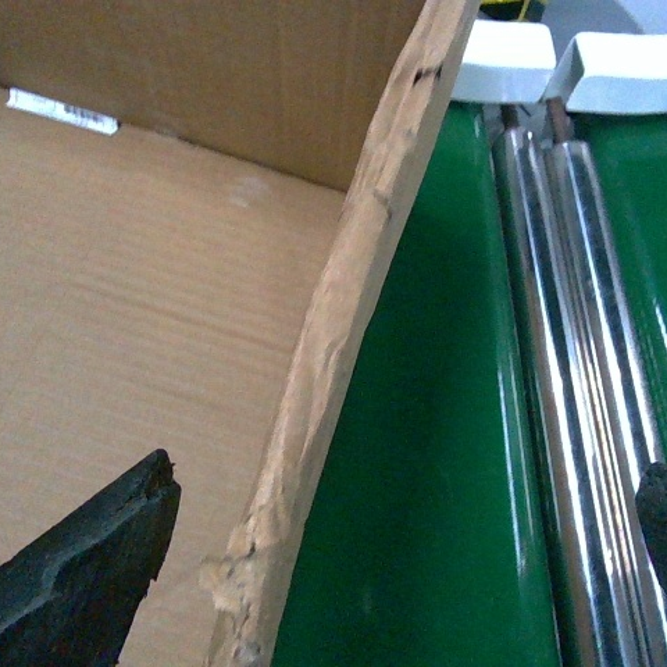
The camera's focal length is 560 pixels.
**To slide the shiny metal rail at pixel x=582, y=355 away from the small white barcode sticker at pixel x=22, y=100, which way do I push it, right or left, from the camera's view?**
right

**Which side of the shiny metal rail at pixel x=582, y=355 is the midpoint between the shiny metal rail at pixel x=582, y=355 and the small white barcode sticker at pixel x=22, y=100, left or right?**
left

